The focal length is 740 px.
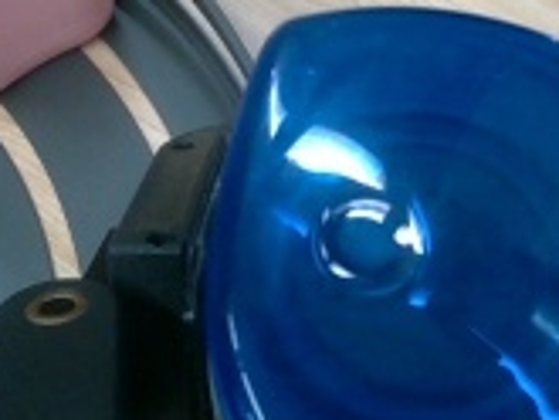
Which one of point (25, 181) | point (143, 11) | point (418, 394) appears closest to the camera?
point (418, 394)

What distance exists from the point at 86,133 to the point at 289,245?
0.173m

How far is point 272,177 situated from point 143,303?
2.0 cm

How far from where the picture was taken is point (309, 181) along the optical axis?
8.3 centimetres

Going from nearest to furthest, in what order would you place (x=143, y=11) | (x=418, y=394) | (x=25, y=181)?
(x=418, y=394)
(x=25, y=181)
(x=143, y=11)

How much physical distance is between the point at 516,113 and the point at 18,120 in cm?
19.5

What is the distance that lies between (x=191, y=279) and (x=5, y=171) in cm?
17.2

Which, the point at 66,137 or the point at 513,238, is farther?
the point at 66,137

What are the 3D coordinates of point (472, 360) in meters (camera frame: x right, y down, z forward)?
(0.020, 0.015, 0.076)

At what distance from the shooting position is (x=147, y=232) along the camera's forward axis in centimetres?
8.1

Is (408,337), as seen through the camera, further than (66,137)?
No

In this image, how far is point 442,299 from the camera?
7.7 centimetres

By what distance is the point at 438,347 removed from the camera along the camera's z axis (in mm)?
76

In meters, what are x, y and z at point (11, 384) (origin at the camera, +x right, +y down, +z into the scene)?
(-0.023, 0.015, 0.064)

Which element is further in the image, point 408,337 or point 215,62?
point 215,62

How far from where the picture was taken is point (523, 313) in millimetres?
76

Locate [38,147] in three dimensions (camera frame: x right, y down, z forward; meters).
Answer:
(-0.077, -0.020, 0.237)

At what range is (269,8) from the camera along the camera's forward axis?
10.14 inches

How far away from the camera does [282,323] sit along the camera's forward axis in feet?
0.256

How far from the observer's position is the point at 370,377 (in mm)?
76

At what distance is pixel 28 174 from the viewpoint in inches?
9.21

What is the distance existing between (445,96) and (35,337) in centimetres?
5.1

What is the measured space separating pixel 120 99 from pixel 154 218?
168mm
